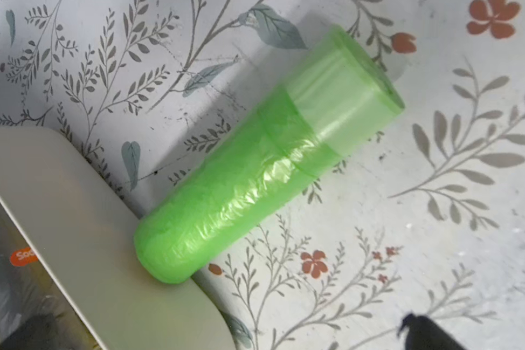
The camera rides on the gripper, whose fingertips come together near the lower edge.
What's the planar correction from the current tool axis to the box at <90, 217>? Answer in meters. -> 0.085 metres to the left / 0.051 metres down
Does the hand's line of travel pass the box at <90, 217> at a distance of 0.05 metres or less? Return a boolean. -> false
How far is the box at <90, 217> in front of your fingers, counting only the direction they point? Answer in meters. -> about 0.107 metres
